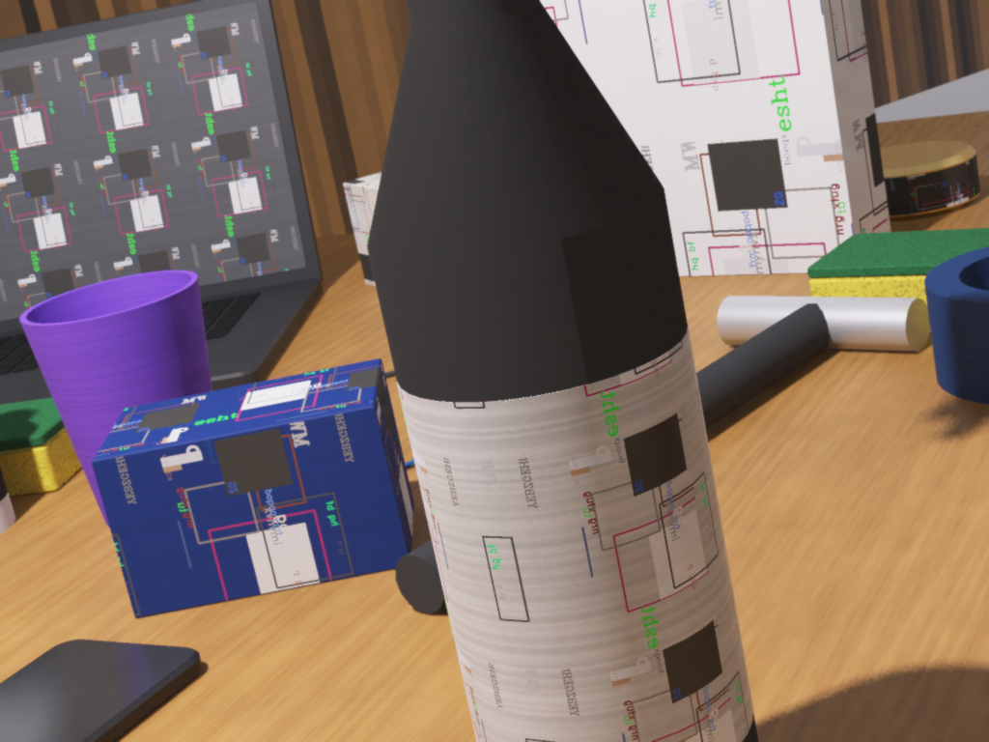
1. Range to the can at (x=929, y=178)? Answer in centimeters.
109.4
2. Range to the box at (x=256, y=489)? Answer in centimeters.
70.3
3. Range to the surface at (x=519, y=629)? Answer in centimeters.
42.5
